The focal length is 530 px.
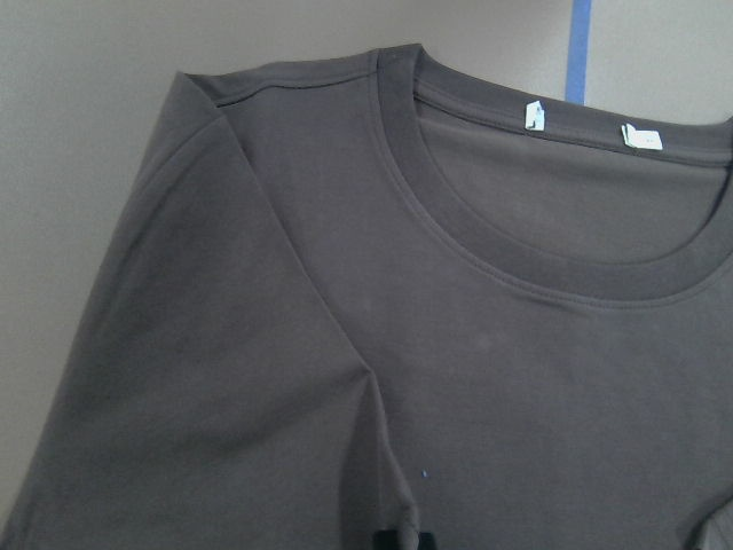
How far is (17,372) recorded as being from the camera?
200mm

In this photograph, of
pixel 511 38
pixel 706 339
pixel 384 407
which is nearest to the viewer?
pixel 384 407

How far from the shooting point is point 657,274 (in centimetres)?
24.4

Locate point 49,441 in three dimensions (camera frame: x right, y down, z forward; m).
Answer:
(-0.115, 0.060, 0.193)

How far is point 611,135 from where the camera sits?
0.865 ft

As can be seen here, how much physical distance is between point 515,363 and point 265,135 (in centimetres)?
14.9

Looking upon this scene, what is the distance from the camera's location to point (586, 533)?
206 mm

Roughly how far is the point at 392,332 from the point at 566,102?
0.489 feet

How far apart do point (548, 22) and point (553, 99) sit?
0.157ft

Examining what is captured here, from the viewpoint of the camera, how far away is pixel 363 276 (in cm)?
22.7

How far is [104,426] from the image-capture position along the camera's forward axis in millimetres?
196

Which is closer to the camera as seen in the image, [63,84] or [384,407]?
[384,407]

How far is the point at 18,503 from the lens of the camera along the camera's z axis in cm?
18.6

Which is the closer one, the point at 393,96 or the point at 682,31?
the point at 393,96

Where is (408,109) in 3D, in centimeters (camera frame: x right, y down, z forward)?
(2.0, -8.1, 25.5)

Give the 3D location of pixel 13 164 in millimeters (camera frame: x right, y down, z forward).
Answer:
(-149, -48, 224)

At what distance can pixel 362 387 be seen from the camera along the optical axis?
0.695ft

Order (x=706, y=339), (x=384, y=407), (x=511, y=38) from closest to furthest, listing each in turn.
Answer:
(x=384, y=407)
(x=706, y=339)
(x=511, y=38)

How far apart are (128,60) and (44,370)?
143mm

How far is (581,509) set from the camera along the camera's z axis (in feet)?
0.68

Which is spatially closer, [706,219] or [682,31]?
[706,219]

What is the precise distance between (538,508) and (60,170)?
239 millimetres

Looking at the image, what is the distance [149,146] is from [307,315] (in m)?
0.10
